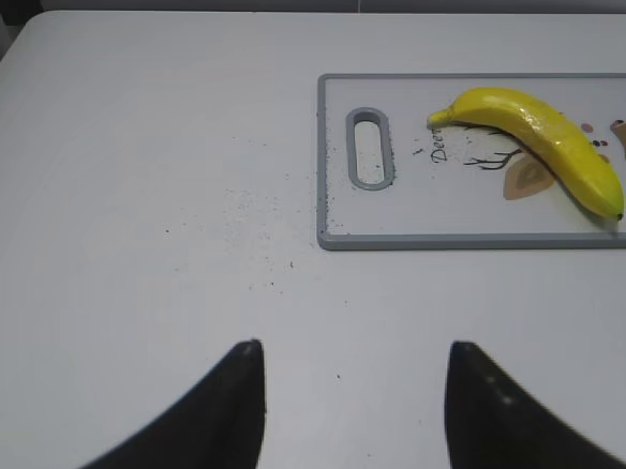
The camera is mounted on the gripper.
tcp to the banana along the approach axis, how far
A rough figure will do. Answer in a sentence. Answer: The along-axis distance from the fingertips to the banana works out to 15 inches.
tool tip to the board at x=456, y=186, distance please
A rough figure will do. Tell me briefly. Answer: Distance from the fingertips to the board: 14 inches.
Do I correct left or right to get aligned with the banana? Answer in a sentence. Answer: In this image, the banana sits on the gripper's right.
